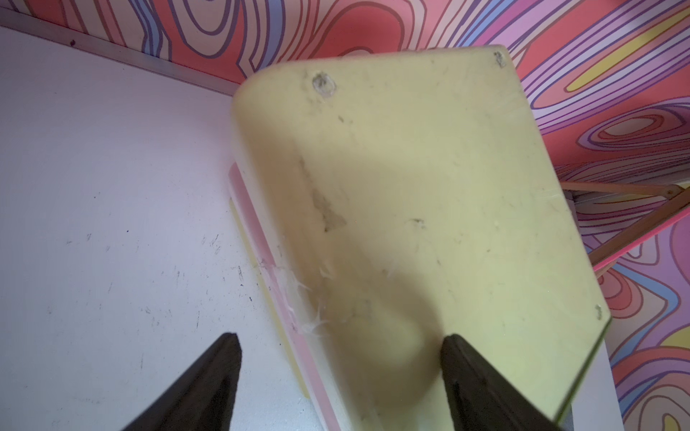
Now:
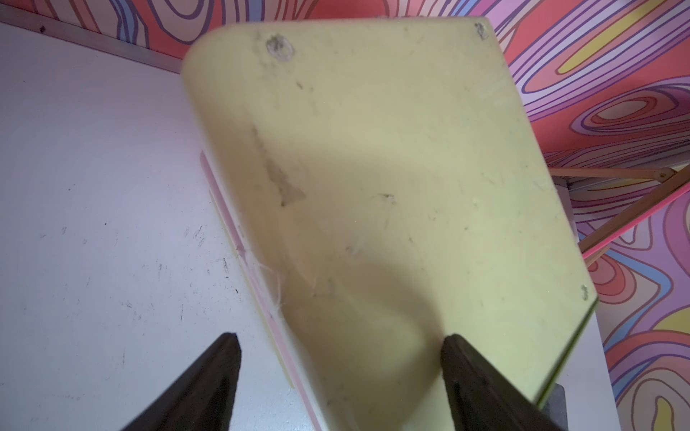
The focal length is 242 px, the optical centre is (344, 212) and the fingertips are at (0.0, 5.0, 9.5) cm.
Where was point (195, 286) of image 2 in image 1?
[211, 293]
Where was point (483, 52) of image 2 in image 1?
[502, 80]
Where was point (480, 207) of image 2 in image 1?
[501, 229]
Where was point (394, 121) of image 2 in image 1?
[423, 149]
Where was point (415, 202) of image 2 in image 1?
[443, 226]
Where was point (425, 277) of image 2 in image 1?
[452, 299]
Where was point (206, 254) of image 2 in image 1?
[222, 262]
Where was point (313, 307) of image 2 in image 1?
[352, 327]
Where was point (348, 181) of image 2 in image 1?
[384, 207]
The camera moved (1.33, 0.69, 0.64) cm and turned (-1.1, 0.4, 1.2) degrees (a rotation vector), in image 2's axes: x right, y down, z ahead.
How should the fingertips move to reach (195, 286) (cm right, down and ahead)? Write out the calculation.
Match in image 1: (211, 293)
Lens distortion: small
With the camera's turn undone = (211, 293) rotated by (1.1, -0.4, -1.2) degrees = (211, 291)
Disparity in x = 211 − 195 = 16 px
Pixels from centre = 211 − 344 = -133 px
Depth = (focal length × move right − pixels from centre × move ahead) ÷ disparity = (242 × 1.33 − (-133) × 0.64) ÷ 16 = (321.86 − (-85.12)) ÷ 16 = 406.98 ÷ 16 = 25.4 cm
Right of the camera ≈ -15.7 cm
Down from the camera ≈ 7.3 cm
From the fingertips = (right, down, depth) − fingertips = (-15.7, 7.3, 25.4) − (0.0, 5.0, 9.5) = (-15.7, 2.3, 15.9) cm
Between the fingers? no
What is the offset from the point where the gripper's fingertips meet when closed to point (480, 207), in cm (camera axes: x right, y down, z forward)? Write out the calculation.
Match in image 1: (501, 229)
Lens distortion: small
With the camera's turn undone = (501, 229) rotated by (1.1, -0.4, -1.2) degrees = (499, 221)
Disparity in x = 499 − 480 = 19 px
Pixels from centre = 499 − 344 = 155 px
Depth = (focal length × move right − pixels from centre × move ahead) ÷ disparity = (242 × 1.33 − 155 × 0.64) ÷ 19 = (321.86 − 99.2) ÷ 19 = 222.66 ÷ 19 = 11.7 cm
Right of the camera = (x − centre x) × depth ÷ focal length = (480 − 344) × 11.7 ÷ 242 = 6.6 cm
Down from the camera = (y − centre y) × depth ÷ focal length = (207 − 212) × 11.7 ÷ 242 = -0.2 cm
From the fingertips = (right, down, depth) − fingertips = (6.6, -0.2, 11.7) − (0.0, 5.0, 9.5) = (6.6, -5.2, 2.2) cm
Between the fingers? no
